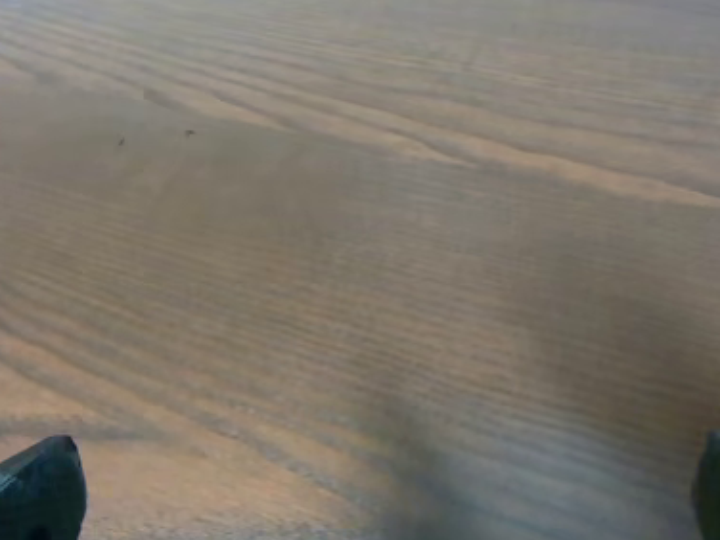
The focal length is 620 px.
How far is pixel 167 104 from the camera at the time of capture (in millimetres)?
365

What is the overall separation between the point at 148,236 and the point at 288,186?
0.232ft

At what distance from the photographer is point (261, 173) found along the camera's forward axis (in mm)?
320

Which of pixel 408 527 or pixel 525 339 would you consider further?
pixel 525 339

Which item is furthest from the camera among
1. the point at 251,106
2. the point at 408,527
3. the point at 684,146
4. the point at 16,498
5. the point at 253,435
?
the point at 251,106

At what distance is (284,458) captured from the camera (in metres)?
0.224

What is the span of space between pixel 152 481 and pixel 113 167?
0.179 m

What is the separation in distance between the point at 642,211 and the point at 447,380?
0.130m

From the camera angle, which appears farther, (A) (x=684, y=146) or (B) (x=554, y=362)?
(A) (x=684, y=146)

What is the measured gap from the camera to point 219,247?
11.42 inches

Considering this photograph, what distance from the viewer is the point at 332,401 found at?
9.30 inches

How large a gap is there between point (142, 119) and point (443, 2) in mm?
214

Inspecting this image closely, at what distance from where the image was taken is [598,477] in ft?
0.688

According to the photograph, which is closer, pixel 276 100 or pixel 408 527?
pixel 408 527

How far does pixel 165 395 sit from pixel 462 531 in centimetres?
12.1

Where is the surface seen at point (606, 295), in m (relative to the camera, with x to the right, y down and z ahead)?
(0.103, 0.011, 0.256)

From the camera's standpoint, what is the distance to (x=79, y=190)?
0.323 meters

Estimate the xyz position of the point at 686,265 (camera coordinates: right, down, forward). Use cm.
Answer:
(14.2, -0.2, 26.3)

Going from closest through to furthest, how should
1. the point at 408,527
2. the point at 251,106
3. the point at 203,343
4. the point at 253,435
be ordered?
the point at 408,527 < the point at 253,435 < the point at 203,343 < the point at 251,106

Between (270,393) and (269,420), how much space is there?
0.036ft

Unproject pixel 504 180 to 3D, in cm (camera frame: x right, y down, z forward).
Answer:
(7.2, -4.4, 30.4)

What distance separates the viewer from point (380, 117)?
13.48 inches

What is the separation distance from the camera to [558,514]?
0.204 m
